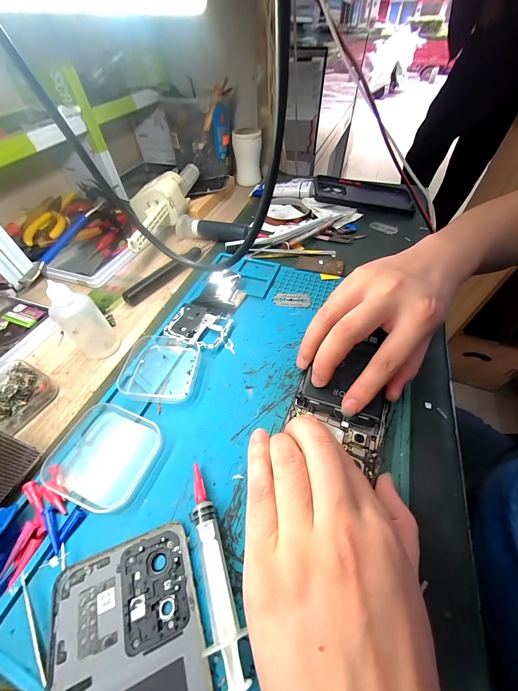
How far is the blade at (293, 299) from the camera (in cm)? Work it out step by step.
Edge pixels: (273, 299), (310, 301)
Actual span parallel to the image plane ≈ 4.3 cm
Span in the image = √((310 − 273)² + (301 − 299)²) = 37 px
Focal length ≈ 260 px
Distance from the camera = focal length × actual span / span in the image = 260 × 4.3 / 37 = 30.2 cm
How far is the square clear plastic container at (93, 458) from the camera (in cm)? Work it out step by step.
Edge pixels: (130, 412), (75, 503)
Actual span parallel to the image plane ≈ 8.0 cm
Span in the image = √((130 − 75)² + (503 − 412)²) = 106 px
Distance from the camera = focal length × actual span / span in the image = 260 × 8.0 / 106 = 19.6 cm
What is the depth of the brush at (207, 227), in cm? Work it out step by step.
Edge pixels: (175, 225), (245, 237)
Actual span parallel to the image plane ≈ 10.5 cm
Span in the image = √((245 − 175)² + (237 − 225)²) = 71 px
Distance from the camera = focal length × actual span / span in the image = 260 × 10.5 / 71 = 38.5 cm
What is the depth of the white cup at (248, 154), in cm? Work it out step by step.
Edge pixels: (246, 128), (246, 187)
Actual span parallel to the image plane ≈ 11.4 cm
Span in the image = 187 − 128 = 59 px
Distance from the camera = focal length × actual span / span in the image = 260 × 11.4 / 59 = 50.2 cm
